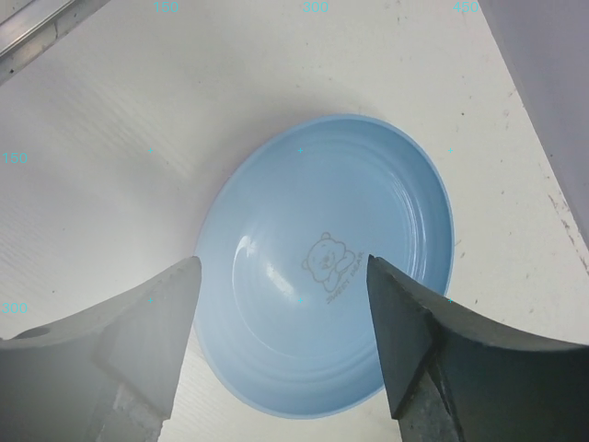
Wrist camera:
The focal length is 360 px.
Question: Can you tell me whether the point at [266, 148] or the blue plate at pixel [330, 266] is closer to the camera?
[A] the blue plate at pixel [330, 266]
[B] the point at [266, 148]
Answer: [B] the point at [266, 148]

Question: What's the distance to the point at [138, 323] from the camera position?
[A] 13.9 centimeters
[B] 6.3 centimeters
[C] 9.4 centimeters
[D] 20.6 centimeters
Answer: [C] 9.4 centimeters

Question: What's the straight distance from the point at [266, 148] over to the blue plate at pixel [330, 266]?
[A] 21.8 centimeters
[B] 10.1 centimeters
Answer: [B] 10.1 centimeters

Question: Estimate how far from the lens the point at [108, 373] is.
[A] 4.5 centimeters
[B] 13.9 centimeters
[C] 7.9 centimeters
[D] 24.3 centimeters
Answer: [C] 7.9 centimeters

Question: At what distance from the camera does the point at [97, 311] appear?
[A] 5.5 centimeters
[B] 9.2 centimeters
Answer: [B] 9.2 centimeters

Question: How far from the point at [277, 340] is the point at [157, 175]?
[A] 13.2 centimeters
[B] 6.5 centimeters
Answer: [A] 13.2 centimeters

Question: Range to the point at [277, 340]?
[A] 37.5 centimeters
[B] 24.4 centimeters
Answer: [B] 24.4 centimeters

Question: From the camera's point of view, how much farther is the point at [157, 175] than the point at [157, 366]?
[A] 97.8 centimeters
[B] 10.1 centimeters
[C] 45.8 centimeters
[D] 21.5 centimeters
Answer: [B] 10.1 centimeters

